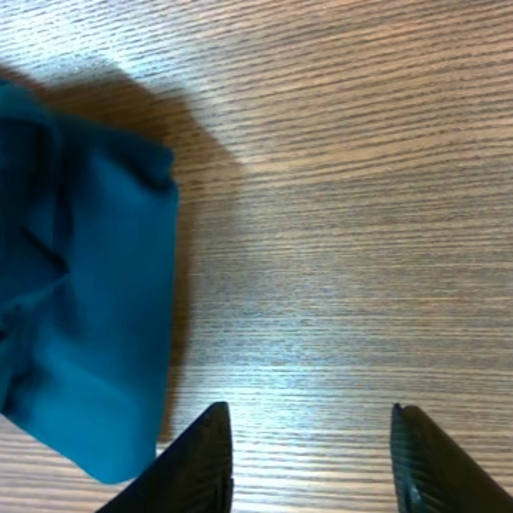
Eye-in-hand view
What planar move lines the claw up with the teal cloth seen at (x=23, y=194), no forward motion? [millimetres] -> Left 101 millimeters; up 26 millimeters.
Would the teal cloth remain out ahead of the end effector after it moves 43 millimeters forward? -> Yes.
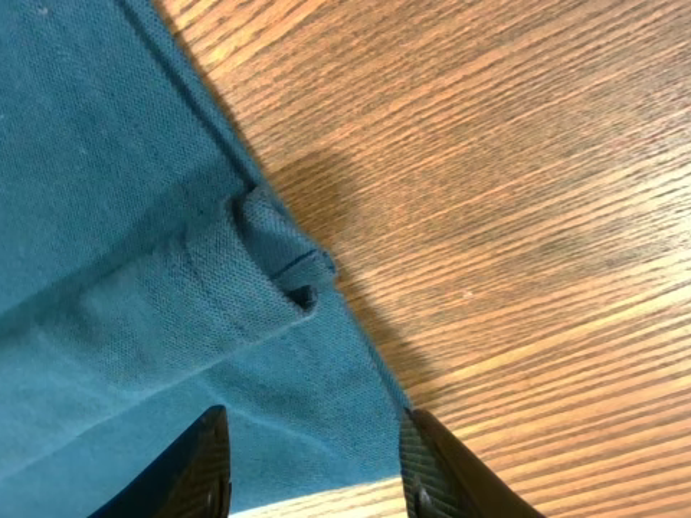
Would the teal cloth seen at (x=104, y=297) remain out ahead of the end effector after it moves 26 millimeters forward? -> Yes.
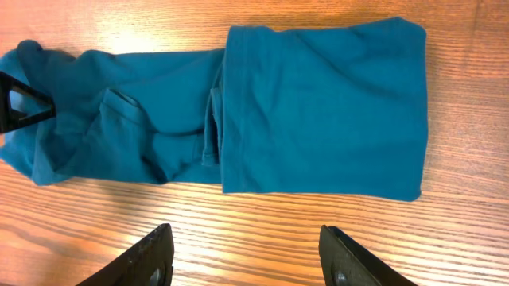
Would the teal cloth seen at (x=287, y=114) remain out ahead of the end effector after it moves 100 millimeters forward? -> Yes.
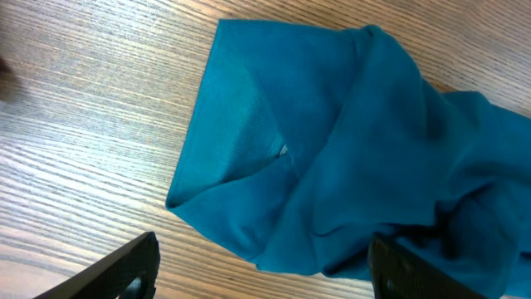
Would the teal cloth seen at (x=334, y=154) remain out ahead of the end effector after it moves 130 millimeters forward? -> No.
